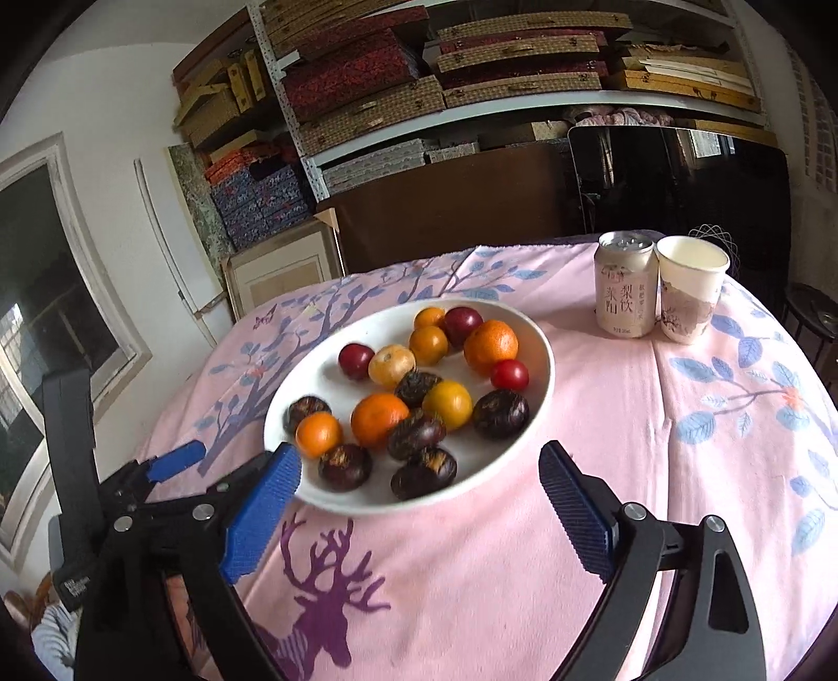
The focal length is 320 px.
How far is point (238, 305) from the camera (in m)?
1.33
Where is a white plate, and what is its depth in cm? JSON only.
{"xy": [318, 374], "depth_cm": 33.6}
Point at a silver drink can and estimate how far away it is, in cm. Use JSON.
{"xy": [624, 259], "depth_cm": 22.6}
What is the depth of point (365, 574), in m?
0.17
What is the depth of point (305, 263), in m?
1.18
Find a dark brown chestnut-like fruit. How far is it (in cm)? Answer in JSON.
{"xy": [502, 412], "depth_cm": 20.7}
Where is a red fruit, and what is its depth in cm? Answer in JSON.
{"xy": [353, 360], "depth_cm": 31.0}
